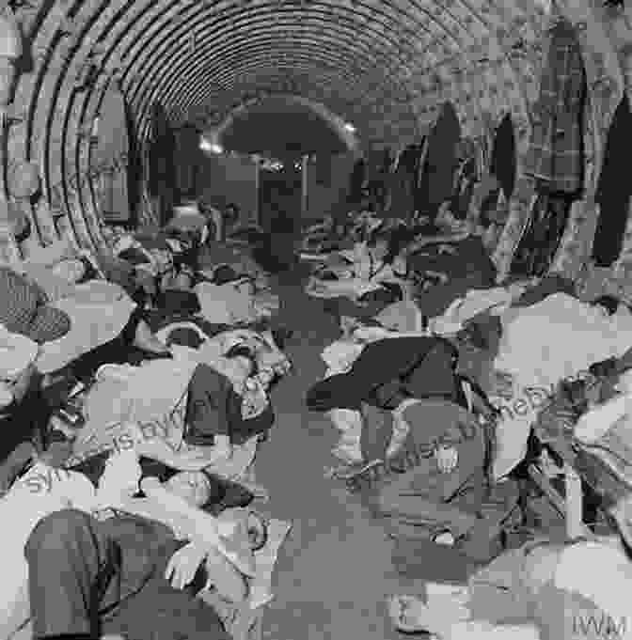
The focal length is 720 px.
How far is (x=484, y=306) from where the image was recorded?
6.46 metres

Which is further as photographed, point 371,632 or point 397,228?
point 397,228

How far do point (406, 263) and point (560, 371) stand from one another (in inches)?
197

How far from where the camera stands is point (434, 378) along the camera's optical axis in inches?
204

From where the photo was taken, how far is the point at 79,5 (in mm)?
7430

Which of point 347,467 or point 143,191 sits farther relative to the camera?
point 143,191

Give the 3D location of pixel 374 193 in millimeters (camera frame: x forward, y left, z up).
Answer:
(16219, -1327, 2867)

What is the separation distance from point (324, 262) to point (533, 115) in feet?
15.6

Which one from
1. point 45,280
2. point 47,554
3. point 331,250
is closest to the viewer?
point 47,554

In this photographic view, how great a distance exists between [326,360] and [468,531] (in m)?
2.56

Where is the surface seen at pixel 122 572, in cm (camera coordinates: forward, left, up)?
(314, 84, -110)

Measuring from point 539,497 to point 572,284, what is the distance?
258 centimetres

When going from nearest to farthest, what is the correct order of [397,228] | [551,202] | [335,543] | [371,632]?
[371,632]
[335,543]
[551,202]
[397,228]

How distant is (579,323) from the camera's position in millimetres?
4934

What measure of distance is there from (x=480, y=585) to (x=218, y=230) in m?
11.8

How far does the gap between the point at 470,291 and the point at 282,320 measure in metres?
2.90

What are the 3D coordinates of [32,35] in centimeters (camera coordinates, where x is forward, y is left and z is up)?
(697, 275, 276)

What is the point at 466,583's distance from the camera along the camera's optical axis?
13.0ft

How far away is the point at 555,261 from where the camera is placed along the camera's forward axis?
7977 mm

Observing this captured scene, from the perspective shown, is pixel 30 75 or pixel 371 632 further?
pixel 30 75

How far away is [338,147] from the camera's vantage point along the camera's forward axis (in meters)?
18.8

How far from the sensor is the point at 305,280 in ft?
38.0

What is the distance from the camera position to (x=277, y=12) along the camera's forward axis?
34.3ft
